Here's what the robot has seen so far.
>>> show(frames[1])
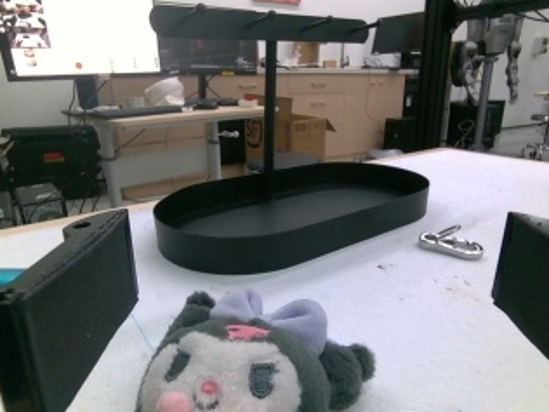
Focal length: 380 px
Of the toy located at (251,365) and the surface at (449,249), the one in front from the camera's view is the toy located at (251,365).
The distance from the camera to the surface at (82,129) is 2.41 meters.
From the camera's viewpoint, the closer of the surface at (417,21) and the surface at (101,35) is the surface at (101,35).
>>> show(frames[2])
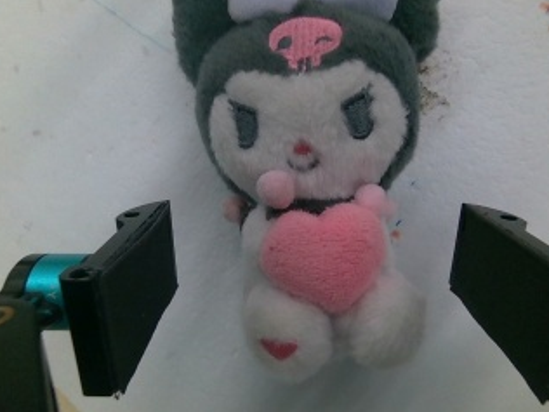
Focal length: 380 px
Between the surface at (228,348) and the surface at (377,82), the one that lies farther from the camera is the surface at (228,348).
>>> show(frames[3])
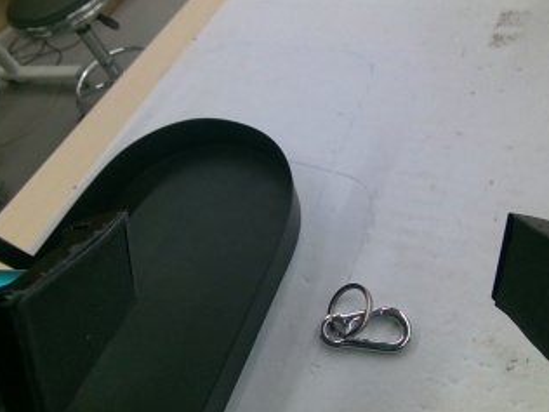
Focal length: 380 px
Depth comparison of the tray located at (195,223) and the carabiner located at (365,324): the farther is the tray.
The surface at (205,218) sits 0.27 meters from the camera.
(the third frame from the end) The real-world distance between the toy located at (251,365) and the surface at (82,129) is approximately 2.66 meters.
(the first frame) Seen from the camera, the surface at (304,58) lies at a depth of 3.09 meters.
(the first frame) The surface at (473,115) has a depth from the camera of 3.61 meters.
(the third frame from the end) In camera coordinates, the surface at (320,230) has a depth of 0.29 meters.
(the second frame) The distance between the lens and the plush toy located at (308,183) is 0.08 meters.
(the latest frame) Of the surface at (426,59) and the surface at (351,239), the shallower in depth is the surface at (351,239).
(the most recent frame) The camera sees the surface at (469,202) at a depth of 0.24 meters.
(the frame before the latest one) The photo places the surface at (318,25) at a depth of 0.08 meters.
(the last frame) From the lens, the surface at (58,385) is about 0.06 meters away.
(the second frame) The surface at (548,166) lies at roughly 0.13 meters from the camera.
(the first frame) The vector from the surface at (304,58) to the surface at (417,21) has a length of 1.12 meters.
